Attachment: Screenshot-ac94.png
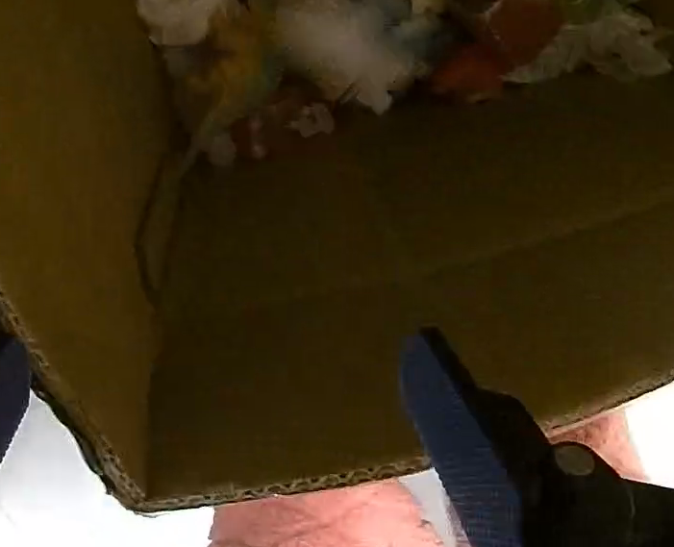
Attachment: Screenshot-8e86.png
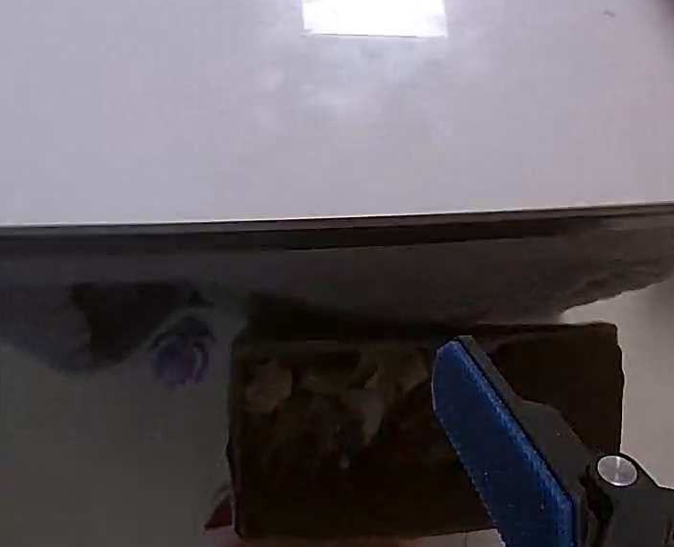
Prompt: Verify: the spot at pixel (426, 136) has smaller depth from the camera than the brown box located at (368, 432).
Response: Yes.

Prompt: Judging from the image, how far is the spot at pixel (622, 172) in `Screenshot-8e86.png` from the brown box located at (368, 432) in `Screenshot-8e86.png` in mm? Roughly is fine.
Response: 635

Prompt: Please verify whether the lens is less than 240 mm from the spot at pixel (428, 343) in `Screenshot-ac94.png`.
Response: Yes.

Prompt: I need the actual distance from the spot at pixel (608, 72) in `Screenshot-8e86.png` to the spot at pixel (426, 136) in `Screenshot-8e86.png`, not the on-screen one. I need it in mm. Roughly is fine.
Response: 85

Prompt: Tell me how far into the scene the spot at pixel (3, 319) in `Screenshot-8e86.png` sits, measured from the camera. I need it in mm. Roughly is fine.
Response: 415

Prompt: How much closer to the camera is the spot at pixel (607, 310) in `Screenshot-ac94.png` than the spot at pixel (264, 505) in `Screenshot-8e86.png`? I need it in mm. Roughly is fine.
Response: 364

